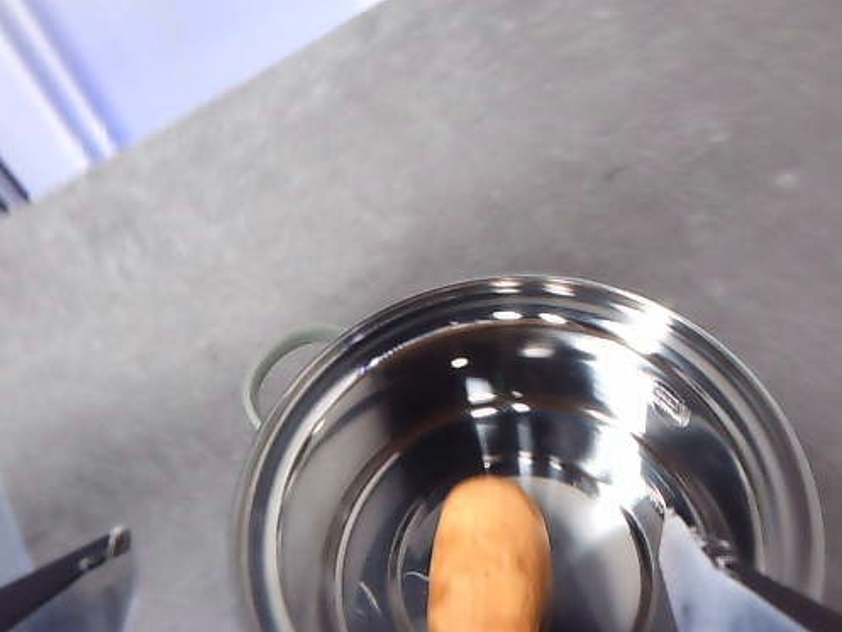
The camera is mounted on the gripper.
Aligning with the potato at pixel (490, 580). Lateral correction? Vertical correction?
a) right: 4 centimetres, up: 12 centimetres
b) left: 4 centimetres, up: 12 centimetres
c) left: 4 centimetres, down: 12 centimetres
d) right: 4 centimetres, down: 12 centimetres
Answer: d
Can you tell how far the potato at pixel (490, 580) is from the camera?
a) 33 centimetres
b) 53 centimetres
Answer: a
